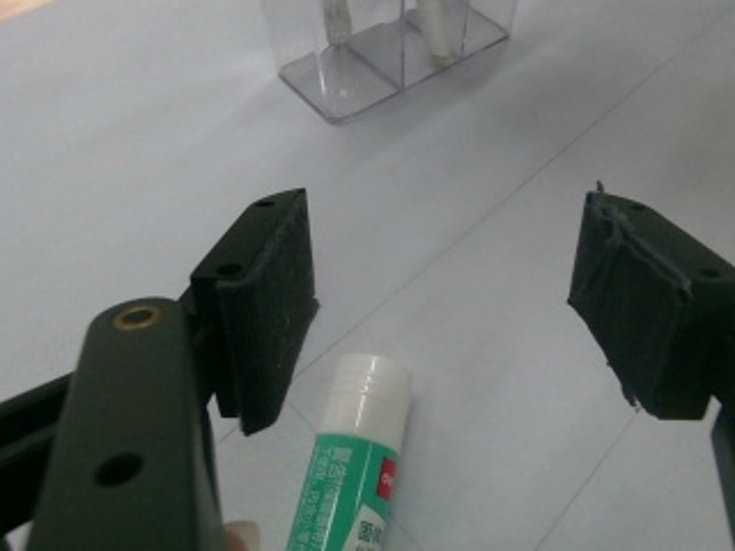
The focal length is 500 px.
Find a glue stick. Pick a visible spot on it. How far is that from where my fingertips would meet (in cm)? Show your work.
Where the fingertips would meet: pixel (433, 253), depth ~ 10.8 cm
Glue stick: pixel (352, 474), depth ~ 13.4 cm
Ahead = object depth - fingertip depth = 13.4 - 10.8 = 2.6 cm
Right of the fingertips ~ -2.0 cm
Down from the fingertips ~ 5.8 cm
Total distance = sqrt(ahead**2 + right**2 + down**2) = sqrt(2.6**2 + (-2.0)**2 + 5.8**2) = 6.7 cm
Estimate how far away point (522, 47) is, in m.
0.282
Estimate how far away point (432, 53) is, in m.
0.254
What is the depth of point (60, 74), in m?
0.265
